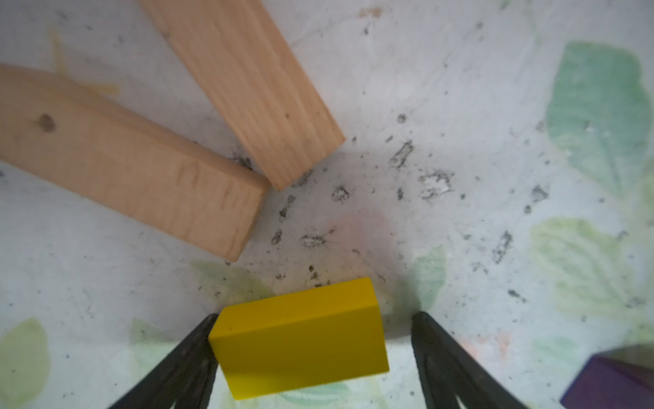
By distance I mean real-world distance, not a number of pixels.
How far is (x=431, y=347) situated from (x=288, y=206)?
6.9cm

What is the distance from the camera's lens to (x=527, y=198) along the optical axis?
0.083 metres

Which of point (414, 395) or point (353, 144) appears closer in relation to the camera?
point (353, 144)

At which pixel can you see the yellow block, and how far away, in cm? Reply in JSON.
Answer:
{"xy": [299, 340], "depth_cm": 8.0}

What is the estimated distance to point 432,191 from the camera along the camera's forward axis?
8.2 cm

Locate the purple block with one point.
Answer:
(612, 382)

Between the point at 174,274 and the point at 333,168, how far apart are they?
7.4cm

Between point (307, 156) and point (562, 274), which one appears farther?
point (562, 274)

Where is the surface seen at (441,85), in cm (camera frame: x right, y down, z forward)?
(3.9, -3.3, 7.3)

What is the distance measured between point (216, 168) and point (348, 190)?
43 mm

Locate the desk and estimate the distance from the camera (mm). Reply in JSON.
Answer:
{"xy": [460, 106], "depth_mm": 75}

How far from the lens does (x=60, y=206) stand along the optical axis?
84 mm

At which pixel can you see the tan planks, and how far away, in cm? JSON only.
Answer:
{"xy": [123, 159], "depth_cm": 6.5}

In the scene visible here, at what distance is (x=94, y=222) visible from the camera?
8.5 cm

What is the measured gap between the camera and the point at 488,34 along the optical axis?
0.069 m

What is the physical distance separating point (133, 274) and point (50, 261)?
0.104 feet

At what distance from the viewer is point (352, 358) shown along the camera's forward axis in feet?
0.265

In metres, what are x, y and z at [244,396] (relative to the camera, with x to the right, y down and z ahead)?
(-0.028, 0.069, 0.085)

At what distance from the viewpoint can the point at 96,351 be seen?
0.101 m

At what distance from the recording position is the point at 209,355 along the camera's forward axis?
84mm

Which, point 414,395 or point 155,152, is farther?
point 414,395
